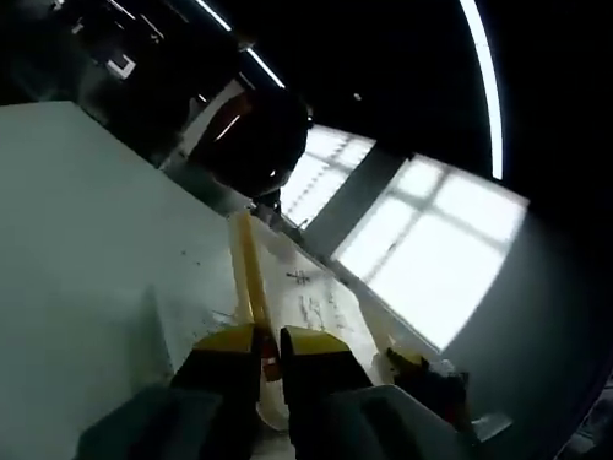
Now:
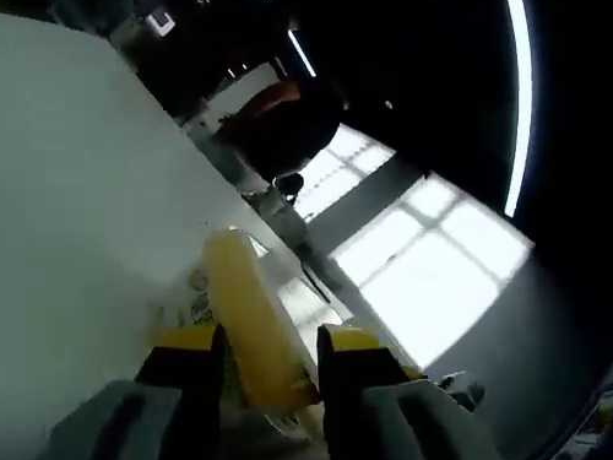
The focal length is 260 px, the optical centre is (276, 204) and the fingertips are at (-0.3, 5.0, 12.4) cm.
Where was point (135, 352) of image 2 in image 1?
[124, 376]
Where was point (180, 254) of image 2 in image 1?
[161, 283]
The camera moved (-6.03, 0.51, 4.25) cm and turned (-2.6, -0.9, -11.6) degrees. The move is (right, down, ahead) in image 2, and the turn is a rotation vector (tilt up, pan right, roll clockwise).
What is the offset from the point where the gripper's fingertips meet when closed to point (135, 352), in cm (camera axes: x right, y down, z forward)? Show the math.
In image 1: (124, 376)
Lens distortion: too large to triangulate
Estimated depth ≈ 13.0 cm
Right of the camera ≈ -9.2 cm
Down from the camera ≈ 9.6 cm
From the fingertips = (right, down, depth) − fingertips = (-9.2, 9.6, 13.0) − (-0.3, 5.0, 12.4) = (-8.9, 4.6, 0.6) cm
Between the fingers? no
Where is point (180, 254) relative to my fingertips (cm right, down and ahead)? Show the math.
In image 1: (161, 283)
Lens distortion: too large to triangulate
Estimated depth ≈ 28.8 cm
Right of the camera ≈ -11.3 cm
Down from the camera ≈ 5.9 cm
From the fingertips = (right, down, depth) − fingertips = (-11.3, 5.9, 28.8) − (-0.3, 5.0, 12.4) = (-11.0, 0.9, 16.4) cm
Between the fingers? no
